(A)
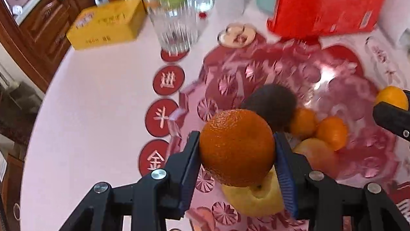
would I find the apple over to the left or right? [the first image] right
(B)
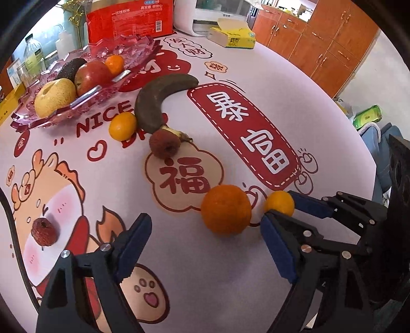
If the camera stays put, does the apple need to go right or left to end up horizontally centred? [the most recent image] right
